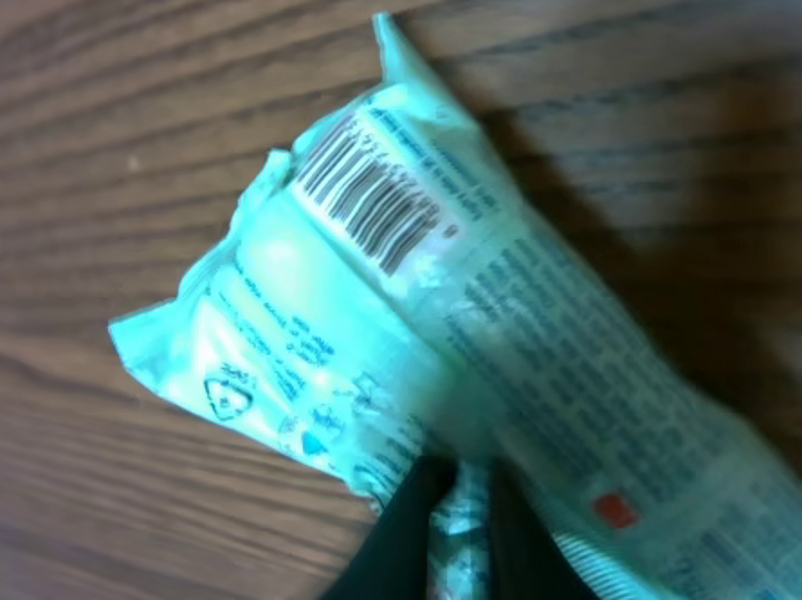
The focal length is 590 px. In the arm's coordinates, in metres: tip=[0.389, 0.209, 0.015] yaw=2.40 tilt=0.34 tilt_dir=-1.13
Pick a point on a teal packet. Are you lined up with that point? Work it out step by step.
Teal packet: pixel (390, 323)
Going straight down, the gripper lands at: (458, 487)
Gap right in the image ≈ -0.010 m
Gap up in the image ≈ 0.029 m
Image right, in the arm's axes = (cos(yaw), sin(yaw)) = (cos(2.40), sin(2.40)) = (-0.737, 0.675)
Image up, in the arm's axes = (-sin(yaw), cos(yaw)) = (-0.675, -0.737)
Move = gap right * image right + gap up * image up = -0.010 * (-0.737, 0.675) + 0.029 * (-0.675, -0.737) = (-0.012, -0.028) m
Goal = tip + move = (0.389, 0.209) + (-0.012, -0.028) = (0.377, 0.181) m
Length of the move = sqrt((-0.012)^2 + (-0.028)^2) = 0.030 m
Lined up (within 0.02 m)? 0.030 >= 0.02, so no
